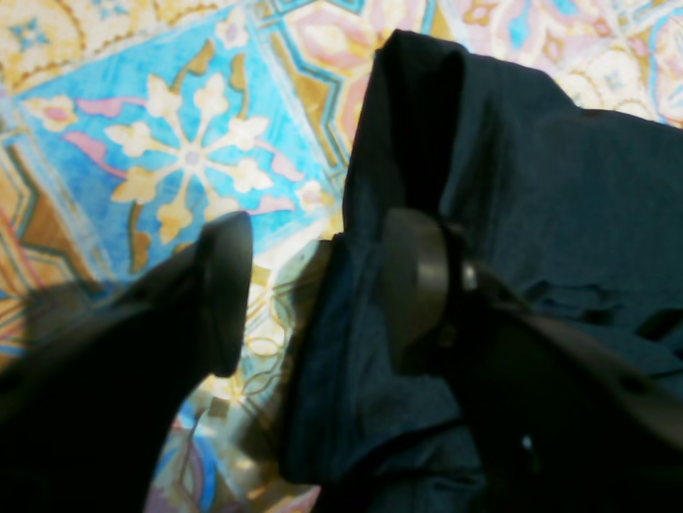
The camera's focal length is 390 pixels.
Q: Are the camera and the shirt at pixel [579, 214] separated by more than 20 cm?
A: no
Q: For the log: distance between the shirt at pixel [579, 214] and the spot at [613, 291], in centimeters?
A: about 4.8 cm
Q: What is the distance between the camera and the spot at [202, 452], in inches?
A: about 5.6 in
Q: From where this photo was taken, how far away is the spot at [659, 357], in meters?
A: about 0.199 m
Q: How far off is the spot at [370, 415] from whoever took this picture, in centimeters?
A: about 15.4 cm
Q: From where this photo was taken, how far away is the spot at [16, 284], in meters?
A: about 0.126 m
